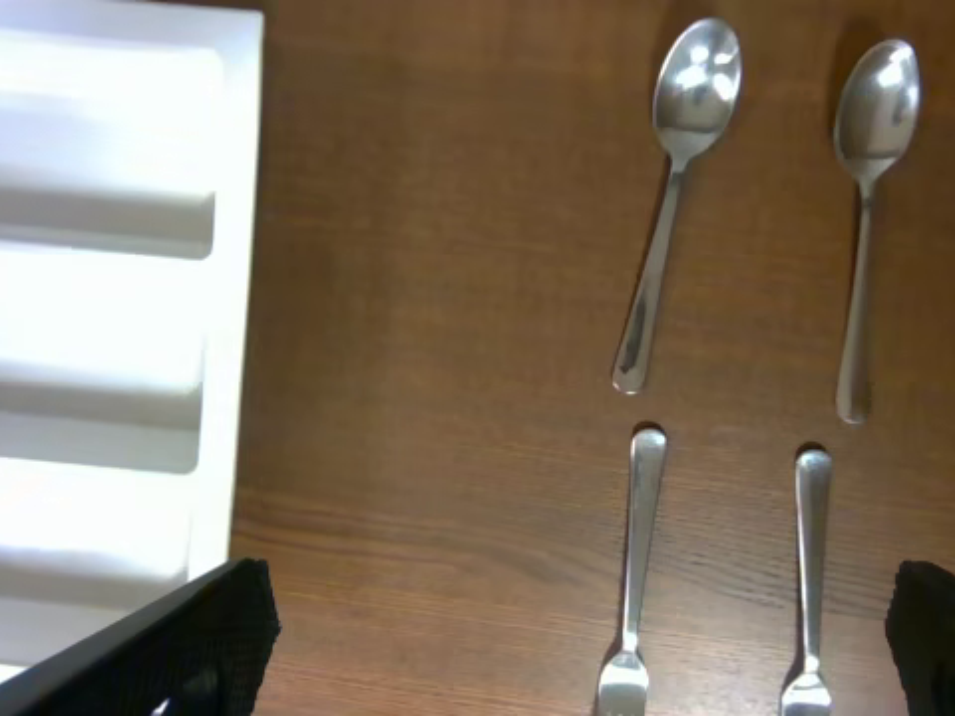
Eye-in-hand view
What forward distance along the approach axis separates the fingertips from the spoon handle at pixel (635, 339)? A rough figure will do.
25 centimetres.
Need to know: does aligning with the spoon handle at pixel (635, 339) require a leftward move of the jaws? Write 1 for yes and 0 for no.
0
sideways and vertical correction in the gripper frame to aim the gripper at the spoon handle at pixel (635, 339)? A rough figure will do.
3 centimetres to the right, 7 centimetres down.
